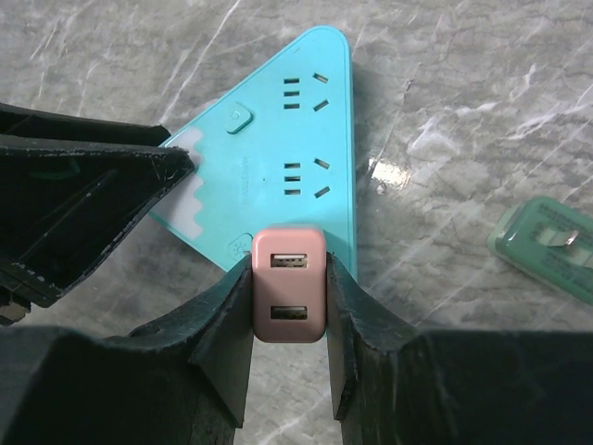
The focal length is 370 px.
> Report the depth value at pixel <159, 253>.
24.1cm
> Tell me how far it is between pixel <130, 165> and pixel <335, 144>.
9.1cm
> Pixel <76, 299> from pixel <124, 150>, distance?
16.8cm
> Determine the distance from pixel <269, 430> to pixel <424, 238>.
14.2cm
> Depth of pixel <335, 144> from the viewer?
17.1cm
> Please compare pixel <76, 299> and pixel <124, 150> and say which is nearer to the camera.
pixel <124, 150>
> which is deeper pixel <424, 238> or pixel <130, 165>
pixel <424, 238>
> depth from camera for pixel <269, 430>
21.1cm
